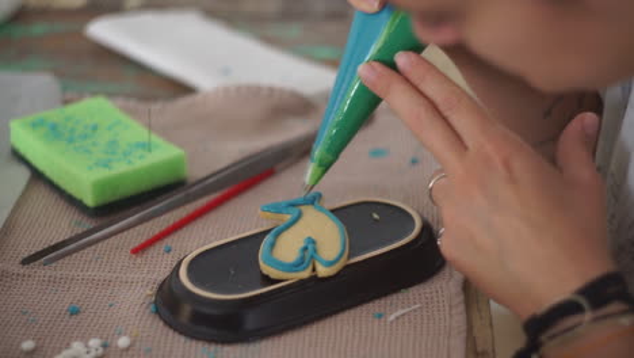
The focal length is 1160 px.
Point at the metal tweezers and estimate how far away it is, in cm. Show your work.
Position in the image: (178, 197)
Edge pixels: (20, 262), (313, 137)
Span in the image = √((313 − 20)² + (262 − 137)²) = 319 px
Actual span ≈ 16.9 cm
Distance from the camera = focal length × actual span / span in the image = 1160 × 16.9 / 319 = 61.5 cm
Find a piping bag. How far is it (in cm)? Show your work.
Position in the image: (351, 87)
Edge pixels: (304, 193), (394, 8)
Span in the image = √((394 − 304)² + (193 − 8)²) = 206 px
Actual span ≈ 9.6 cm
Distance from the camera = focal length × actual span / span in the image = 1160 × 9.6 / 206 = 54.1 cm
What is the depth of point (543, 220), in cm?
48.8
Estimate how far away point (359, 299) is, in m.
0.539
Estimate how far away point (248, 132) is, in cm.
69.8
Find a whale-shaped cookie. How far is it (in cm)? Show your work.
Position in the image: (302, 240)
Edge pixels: (262, 242), (347, 237)
Span in the image = √((347 − 262)² + (242 − 237)²) = 85 px
Actual span ≈ 4.0 cm
Distance from the camera = focal length × actual span / span in the image = 1160 × 4.0 / 85 = 54.6 cm
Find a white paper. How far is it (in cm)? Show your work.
Position in the image: (205, 50)
Edge pixels: (88, 23), (332, 83)
Span in the image = √((332 − 88)² + (83 − 23)²) = 251 px
Actual span ≈ 17.5 cm
Distance from the camera = focal length × actual span / span in the image = 1160 × 17.5 / 251 = 80.9 cm
